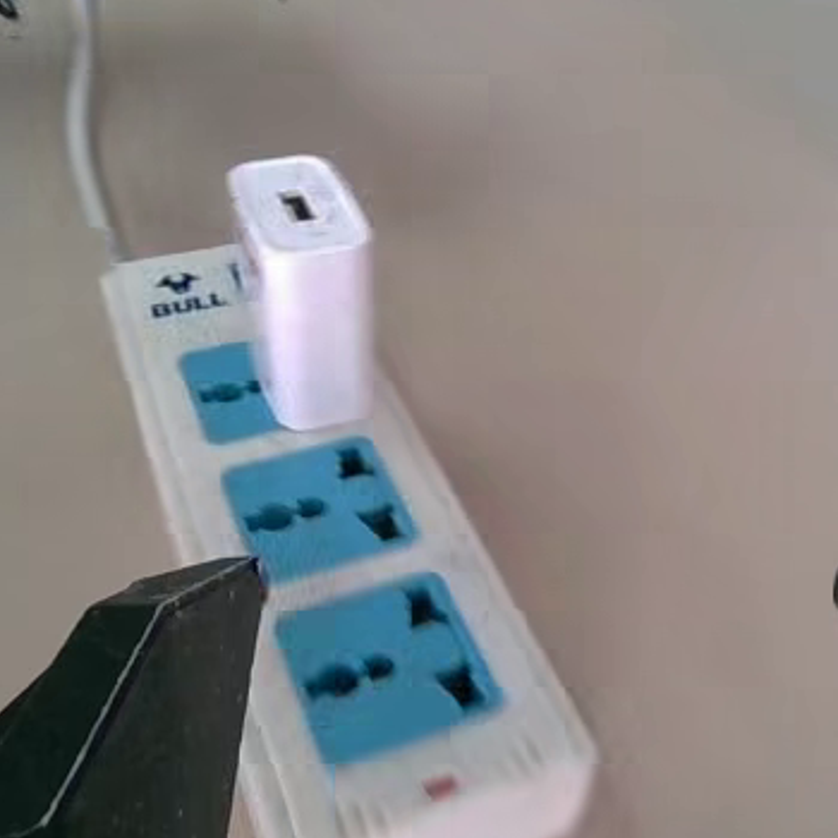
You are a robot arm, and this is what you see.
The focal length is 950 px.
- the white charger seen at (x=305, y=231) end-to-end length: 6 centimeters.
